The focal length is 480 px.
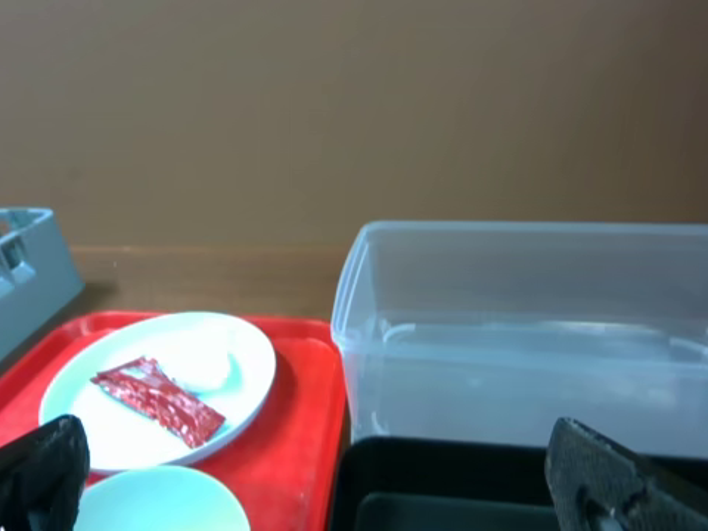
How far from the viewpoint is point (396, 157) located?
582 mm

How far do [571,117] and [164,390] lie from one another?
0.50m

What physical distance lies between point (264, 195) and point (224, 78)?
14.9 cm

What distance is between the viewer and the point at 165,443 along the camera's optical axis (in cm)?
33.4

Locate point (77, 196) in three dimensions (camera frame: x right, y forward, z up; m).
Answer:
(-0.390, 0.643, 0.097)

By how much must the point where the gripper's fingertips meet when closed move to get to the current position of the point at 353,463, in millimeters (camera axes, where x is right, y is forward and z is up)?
(7, 191, -84)

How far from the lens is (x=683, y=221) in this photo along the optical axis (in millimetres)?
584

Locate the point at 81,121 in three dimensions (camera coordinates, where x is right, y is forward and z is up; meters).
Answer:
(-0.353, 0.591, 0.187)

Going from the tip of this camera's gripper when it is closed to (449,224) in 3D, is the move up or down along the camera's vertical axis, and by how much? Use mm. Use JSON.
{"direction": "up", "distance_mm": 69}

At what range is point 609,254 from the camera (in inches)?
15.94

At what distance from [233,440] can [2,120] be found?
1.844 ft

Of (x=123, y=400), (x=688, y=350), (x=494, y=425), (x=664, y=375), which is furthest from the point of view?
(x=688, y=350)

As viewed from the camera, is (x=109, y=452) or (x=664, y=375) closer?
(x=664, y=375)

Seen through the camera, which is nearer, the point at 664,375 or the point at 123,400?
the point at 664,375

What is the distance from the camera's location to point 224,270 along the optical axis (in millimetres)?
584

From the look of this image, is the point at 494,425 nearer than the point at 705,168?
Yes

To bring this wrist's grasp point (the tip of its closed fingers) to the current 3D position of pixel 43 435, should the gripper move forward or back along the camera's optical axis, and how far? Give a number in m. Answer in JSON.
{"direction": "back", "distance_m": 0.017}

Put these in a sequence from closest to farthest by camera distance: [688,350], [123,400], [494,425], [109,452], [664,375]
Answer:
[664,375]
[494,425]
[109,452]
[123,400]
[688,350]

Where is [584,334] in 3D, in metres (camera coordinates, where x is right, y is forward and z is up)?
(0.202, 0.437, -0.061)

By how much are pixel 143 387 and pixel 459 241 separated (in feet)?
0.94

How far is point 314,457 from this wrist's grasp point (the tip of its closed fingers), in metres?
0.25

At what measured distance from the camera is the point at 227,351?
0.42 meters

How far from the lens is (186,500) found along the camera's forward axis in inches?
10.12

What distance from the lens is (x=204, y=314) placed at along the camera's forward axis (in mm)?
448

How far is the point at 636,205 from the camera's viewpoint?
584 millimetres

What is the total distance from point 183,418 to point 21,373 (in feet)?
0.58

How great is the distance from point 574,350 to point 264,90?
426 mm
